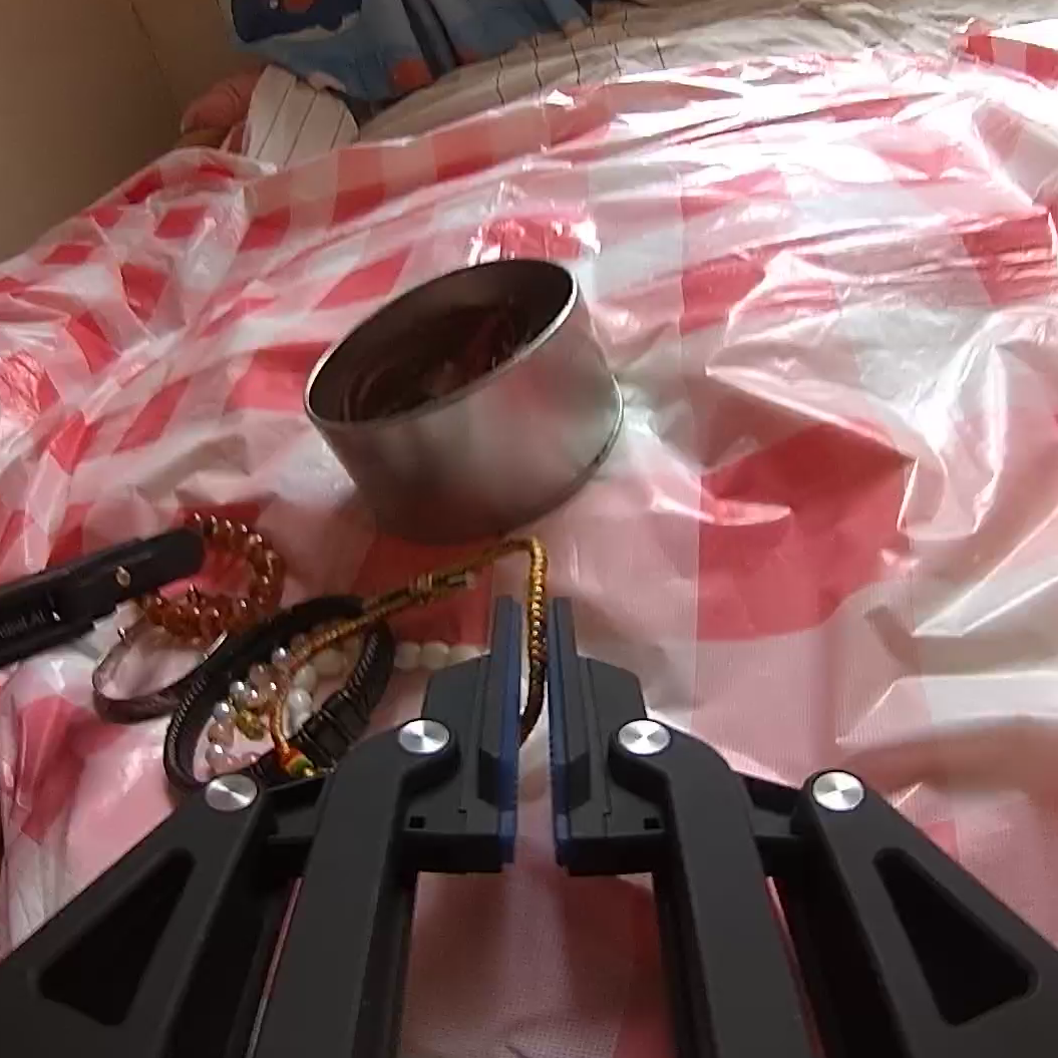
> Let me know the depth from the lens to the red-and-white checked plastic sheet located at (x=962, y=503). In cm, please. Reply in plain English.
The red-and-white checked plastic sheet located at (x=962, y=503) lies at roughly 11.9 cm from the camera.
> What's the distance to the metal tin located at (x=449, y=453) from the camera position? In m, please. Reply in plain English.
The metal tin located at (x=449, y=453) sits 0.168 m from the camera.
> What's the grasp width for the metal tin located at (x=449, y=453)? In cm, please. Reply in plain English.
Width-wise, the metal tin located at (x=449, y=453) comes in at 8.5 cm.
